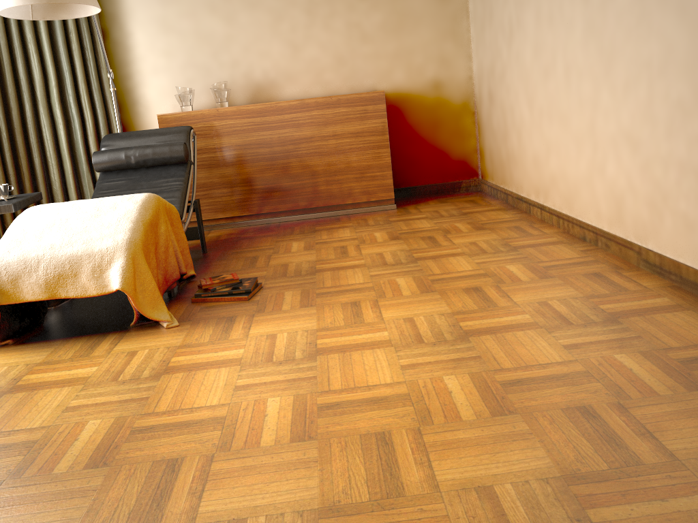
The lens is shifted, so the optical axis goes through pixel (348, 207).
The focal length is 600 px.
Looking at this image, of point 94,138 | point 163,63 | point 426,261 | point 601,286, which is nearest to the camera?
point 601,286

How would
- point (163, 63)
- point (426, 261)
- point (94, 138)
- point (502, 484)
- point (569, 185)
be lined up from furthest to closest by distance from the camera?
point (163, 63), point (94, 138), point (569, 185), point (426, 261), point (502, 484)

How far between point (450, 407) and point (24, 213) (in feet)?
6.98

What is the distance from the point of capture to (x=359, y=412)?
5.37 ft

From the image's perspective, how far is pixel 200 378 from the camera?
1954mm

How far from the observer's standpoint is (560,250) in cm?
299

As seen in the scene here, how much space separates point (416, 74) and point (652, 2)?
8.73 feet

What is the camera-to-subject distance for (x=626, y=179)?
264 cm

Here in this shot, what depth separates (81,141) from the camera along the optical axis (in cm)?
438

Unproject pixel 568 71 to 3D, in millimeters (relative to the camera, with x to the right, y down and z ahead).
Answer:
(1134, -703, 3105)

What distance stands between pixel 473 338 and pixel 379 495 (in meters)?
0.86

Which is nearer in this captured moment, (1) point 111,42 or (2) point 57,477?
(2) point 57,477

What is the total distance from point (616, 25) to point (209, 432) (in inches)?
89.5

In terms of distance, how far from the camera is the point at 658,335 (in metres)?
1.92

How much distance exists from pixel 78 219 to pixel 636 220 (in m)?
2.42

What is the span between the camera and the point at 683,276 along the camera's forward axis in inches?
90.2

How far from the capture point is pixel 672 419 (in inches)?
56.9

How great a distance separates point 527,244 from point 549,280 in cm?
64

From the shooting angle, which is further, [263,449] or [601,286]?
[601,286]

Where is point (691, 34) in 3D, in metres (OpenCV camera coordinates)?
(1.19, -0.60, 2.09)

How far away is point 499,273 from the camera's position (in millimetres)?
2730

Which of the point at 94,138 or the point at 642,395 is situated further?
the point at 94,138

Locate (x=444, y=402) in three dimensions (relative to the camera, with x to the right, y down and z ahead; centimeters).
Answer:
(26, 53, 164)
